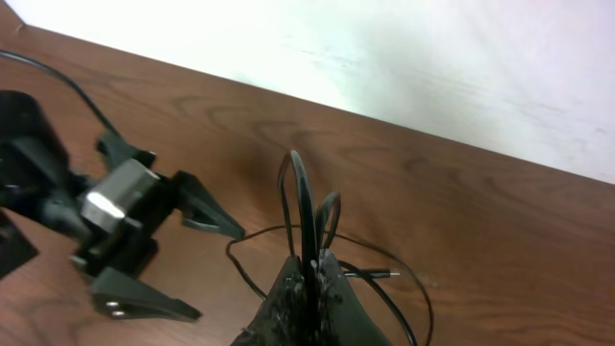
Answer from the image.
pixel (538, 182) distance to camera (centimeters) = 63.2
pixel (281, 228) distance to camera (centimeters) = 58.8
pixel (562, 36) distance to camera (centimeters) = 41.9
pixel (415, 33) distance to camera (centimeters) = 48.7
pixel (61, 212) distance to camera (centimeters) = 26.5
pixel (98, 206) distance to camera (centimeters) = 20.6
